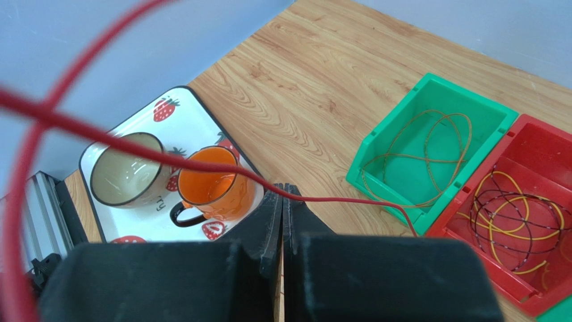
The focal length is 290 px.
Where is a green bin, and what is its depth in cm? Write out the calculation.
Pixel: (483, 107)
Edge pixels: (383, 198), (471, 91)
Size in pixels = sqrt((471 - 383)^2 + (198 - 91)^2) = 139 px
True size ≈ 17.6 cm
Distance from the camera = focal length * true size / size in pixels = 290 * 17.6 / 139 = 36.7 cm
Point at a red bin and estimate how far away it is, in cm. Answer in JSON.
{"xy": [537, 144], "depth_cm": 33.9}
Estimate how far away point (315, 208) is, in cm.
42.3
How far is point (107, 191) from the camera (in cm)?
45.5
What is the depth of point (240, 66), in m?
0.61
